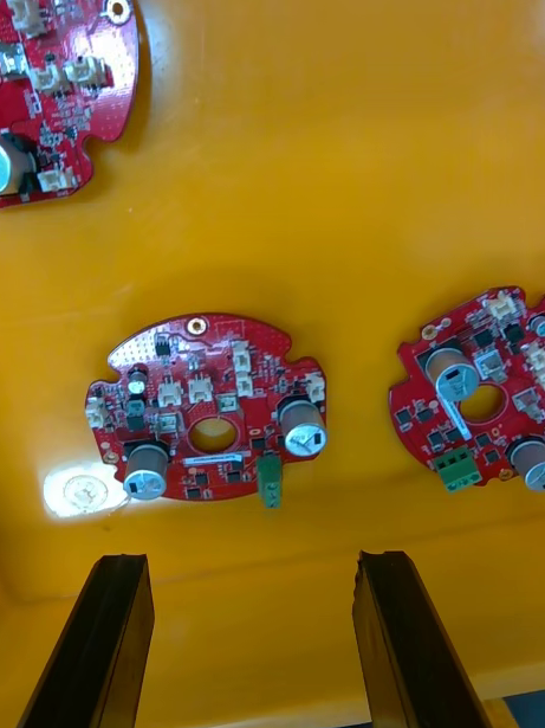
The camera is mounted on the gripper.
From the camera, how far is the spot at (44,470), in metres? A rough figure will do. 0.19 metres
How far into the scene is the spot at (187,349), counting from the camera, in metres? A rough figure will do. 0.17 metres
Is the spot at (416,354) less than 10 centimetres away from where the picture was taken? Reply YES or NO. NO
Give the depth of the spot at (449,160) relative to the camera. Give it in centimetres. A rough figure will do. 16 centimetres
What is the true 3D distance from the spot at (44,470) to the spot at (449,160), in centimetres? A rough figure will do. 20 centimetres
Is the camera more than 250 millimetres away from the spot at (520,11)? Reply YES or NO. NO
